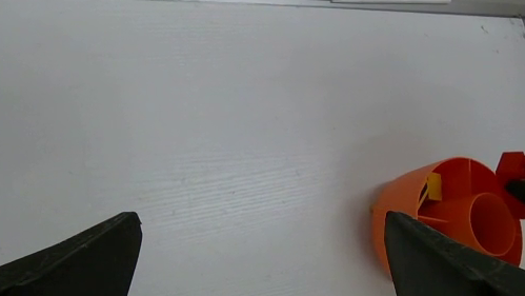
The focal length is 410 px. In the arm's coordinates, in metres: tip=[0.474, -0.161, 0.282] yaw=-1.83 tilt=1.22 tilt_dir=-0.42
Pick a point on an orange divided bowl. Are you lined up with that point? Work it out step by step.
Orange divided bowl: pixel (493, 233)
Where the gripper would land if lowered straight down: (158, 271)
Gap right in the image ≈ 0.323 m
Gap up in the image ≈ 0.039 m
Image right, in the arm's axes = (cos(yaw), sin(yaw)) = (cos(-1.83), sin(-1.83)) = (-0.256, -0.967)
Image up, in the arm's axes = (-sin(yaw), cos(yaw)) = (0.967, -0.256)
Move = gap right × image right + gap up × image up = 0.323 × (-0.256, -0.967) + 0.039 × (0.967, -0.256) = (-0.045, -0.322) m
Goal = tip + move = (0.474, -0.161) + (-0.045, -0.322) = (0.429, -0.483) m
Distance to move = √((-0.045)² + (-0.322)²) = 0.325 m
Lined up (within 0.02 m)? 0.325 ≥ 0.02, so no
